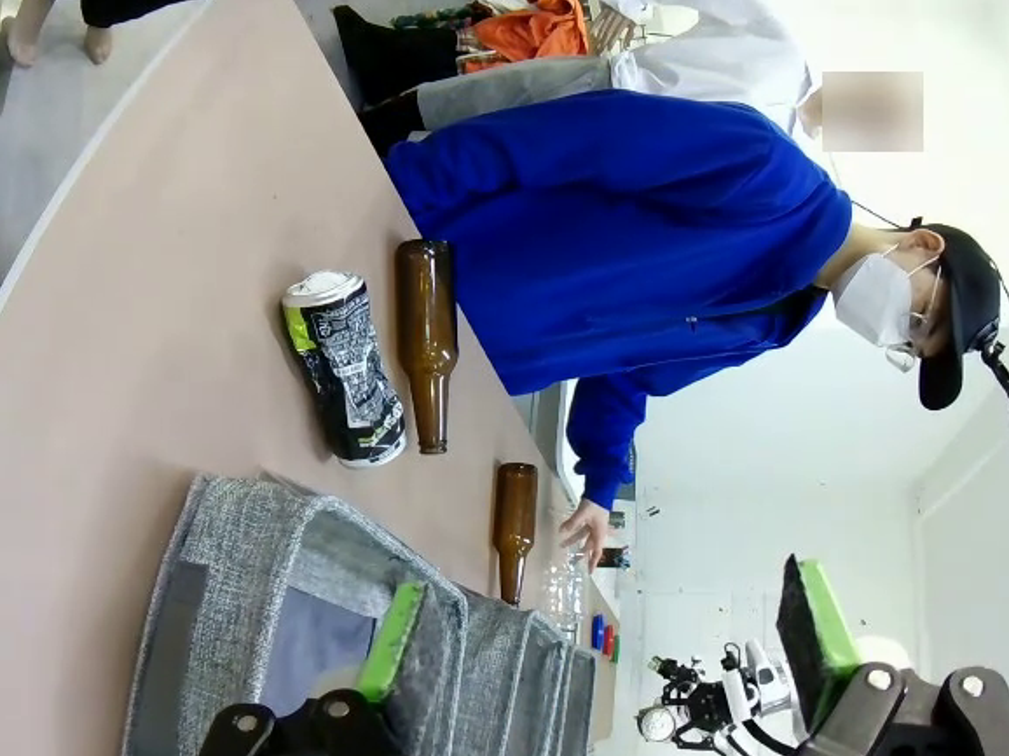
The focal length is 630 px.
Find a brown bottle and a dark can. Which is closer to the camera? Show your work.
Brown bottle: at (423, 261), depth ≈ 53.9 cm
Dark can: at (327, 308), depth ≈ 38.2 cm
Comparison: 38.2 < 53.9
Answer: dark can
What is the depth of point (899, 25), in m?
1.533
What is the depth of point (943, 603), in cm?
282.8
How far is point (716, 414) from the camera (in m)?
3.145
